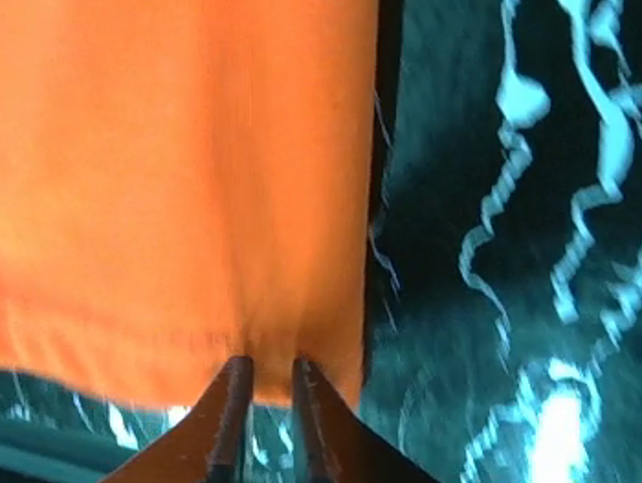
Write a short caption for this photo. Orange cloth on dark marbled surface
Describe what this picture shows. Two dark gripper fingers reach up to the bottom edge of an orange cloth lying on a dark, shiny surface with pale marble-like veins.
What's the distance from my viewpoint to the surface at (364, 19)? Give it in millimeters. Just the number. 112
Do you think the surface at (35, 368) or the surface at (279, 177) is closer to the camera? surface at (279, 177)
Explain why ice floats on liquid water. Ice floats because water expands as it freezes, making ice less dense than liquid water.
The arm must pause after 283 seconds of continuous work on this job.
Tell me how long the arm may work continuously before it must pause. 283 seconds
Quick one: how much further out is the surface at (400, 447) than the surface at (453, 219)? Give it in millimeters. Just the number. 30
Depth reading at the hem located at (125, 368)? Give it in millimeters. Just the number. 157
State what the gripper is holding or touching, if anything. The gripper's fingertips appear to be touching the lower edge of an orange cloth.
